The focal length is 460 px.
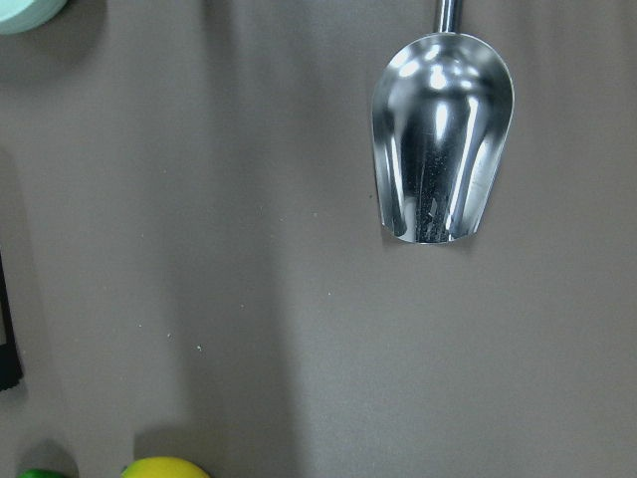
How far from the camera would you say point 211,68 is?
1.189ft

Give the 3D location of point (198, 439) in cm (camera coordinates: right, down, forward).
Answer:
(-9.8, 16.3, 37.2)

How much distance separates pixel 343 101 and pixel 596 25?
197 mm

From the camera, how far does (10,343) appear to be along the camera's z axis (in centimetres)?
37.4

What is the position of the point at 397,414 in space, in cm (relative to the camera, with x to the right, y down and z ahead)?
(6.1, 13.9, 36.2)

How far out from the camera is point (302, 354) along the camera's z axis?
0.365m

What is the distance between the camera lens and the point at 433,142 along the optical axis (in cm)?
32.4

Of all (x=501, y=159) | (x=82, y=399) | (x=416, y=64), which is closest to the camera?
(x=416, y=64)

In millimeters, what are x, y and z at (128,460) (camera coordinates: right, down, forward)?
(-156, 182, 375)

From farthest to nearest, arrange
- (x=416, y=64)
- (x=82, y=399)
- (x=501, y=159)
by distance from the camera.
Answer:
(x=82, y=399) → (x=501, y=159) → (x=416, y=64)

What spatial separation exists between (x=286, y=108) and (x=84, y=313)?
232 mm

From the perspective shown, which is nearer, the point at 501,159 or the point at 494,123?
the point at 494,123

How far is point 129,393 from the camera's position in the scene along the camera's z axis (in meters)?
0.374

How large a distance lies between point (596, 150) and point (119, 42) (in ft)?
1.245

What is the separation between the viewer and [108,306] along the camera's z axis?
37.3 centimetres

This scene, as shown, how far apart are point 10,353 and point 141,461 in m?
0.141

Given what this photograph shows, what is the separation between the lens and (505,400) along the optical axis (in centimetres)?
35.7

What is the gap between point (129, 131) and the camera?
0.368 metres

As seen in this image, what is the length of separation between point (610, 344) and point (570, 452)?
0.090 metres

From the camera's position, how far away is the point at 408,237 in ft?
1.136

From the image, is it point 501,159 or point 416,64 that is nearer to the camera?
point 416,64

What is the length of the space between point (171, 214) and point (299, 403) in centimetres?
18.2

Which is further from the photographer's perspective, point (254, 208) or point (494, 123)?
point (254, 208)
